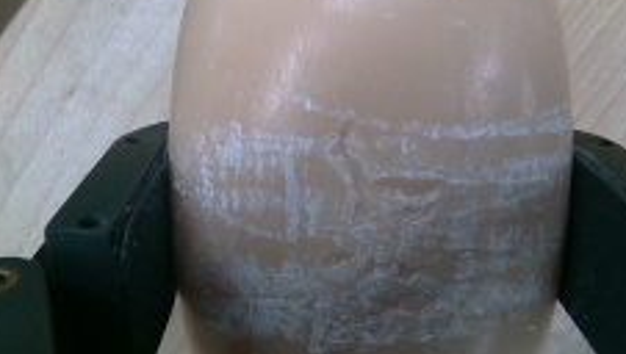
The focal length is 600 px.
The spot at pixel column 533, row 300 from the spot at pixel column 447, row 103, distance, in millimeters? No need to be exact. Number only. 30
Work out how far the spot at pixel column 311, row 277 is from the spot at pixel column 153, row 178. Measure in millimeters. No need to be exact. Number only. 24
Camera-to-spot at pixel column 533, row 300 range, in millimeters? No need to be exact. Number only. 76
How far would I have to move to get from the spot at pixel column 234, row 200 to the spot at pixel column 300, row 277 in a straight line, in millimeters? No need to be exact. Number only. 12
